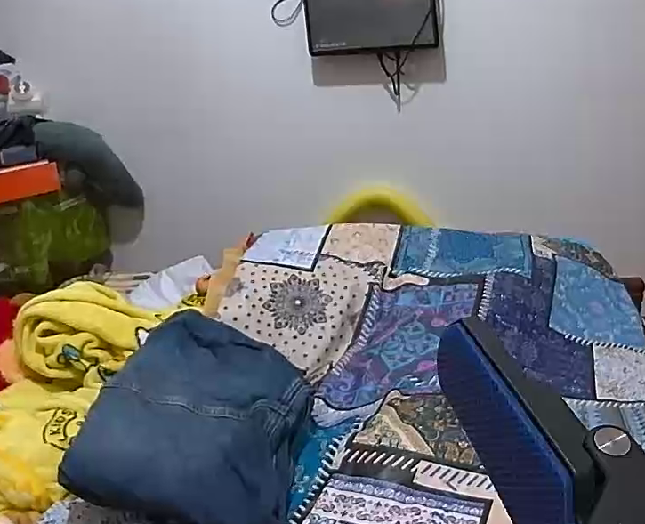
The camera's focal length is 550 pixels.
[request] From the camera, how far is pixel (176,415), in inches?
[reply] About 21 in
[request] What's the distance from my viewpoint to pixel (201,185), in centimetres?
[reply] About 185 cm
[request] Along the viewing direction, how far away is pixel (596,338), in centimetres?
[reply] About 74 cm
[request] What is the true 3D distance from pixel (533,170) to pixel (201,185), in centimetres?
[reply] About 110 cm
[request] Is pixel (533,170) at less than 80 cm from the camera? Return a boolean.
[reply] False
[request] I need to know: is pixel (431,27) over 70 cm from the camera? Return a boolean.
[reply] True
